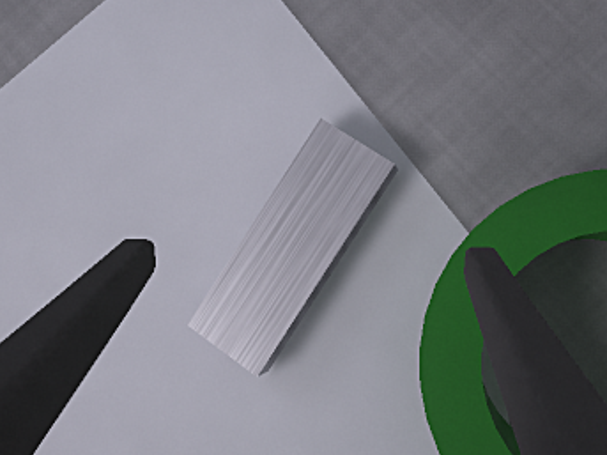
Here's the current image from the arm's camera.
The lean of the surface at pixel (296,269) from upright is 90°.
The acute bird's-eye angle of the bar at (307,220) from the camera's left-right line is 56°.
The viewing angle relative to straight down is 15°.
